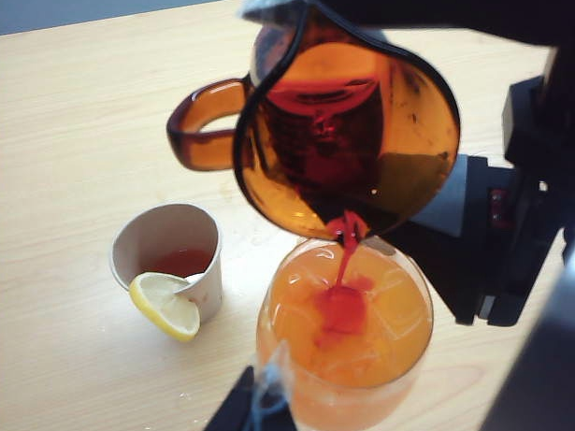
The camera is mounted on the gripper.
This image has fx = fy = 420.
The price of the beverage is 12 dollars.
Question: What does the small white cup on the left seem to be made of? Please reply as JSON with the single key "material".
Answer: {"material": "paper"}

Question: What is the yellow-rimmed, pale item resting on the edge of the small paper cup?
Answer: It is a slice of lemon.

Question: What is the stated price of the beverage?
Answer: The stated price of the beverage is 12 dollars.

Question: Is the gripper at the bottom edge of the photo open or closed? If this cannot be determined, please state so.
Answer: Cannot be determined

Question: What is the distance between the spot at [17, 44] and the amber-brown measuring cup at [348, 129], measured point to point?
Answer: Roughly 62.0 cm.

